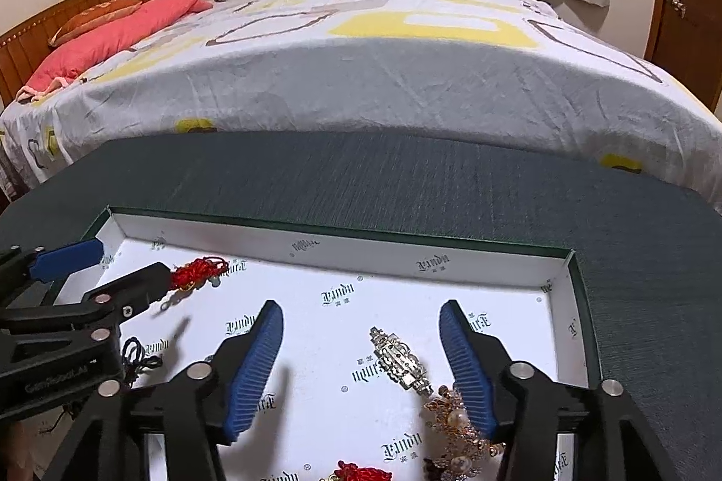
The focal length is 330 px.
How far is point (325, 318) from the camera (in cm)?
17.4
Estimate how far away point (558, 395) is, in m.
0.06
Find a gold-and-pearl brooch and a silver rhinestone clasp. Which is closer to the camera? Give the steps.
Gold-and-pearl brooch: pixel (458, 420), depth: about 12.5 cm
Silver rhinestone clasp: pixel (399, 361), depth: about 15.3 cm
Depths: 12.5 < 15.3
Answer: gold-and-pearl brooch
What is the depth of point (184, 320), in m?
0.17
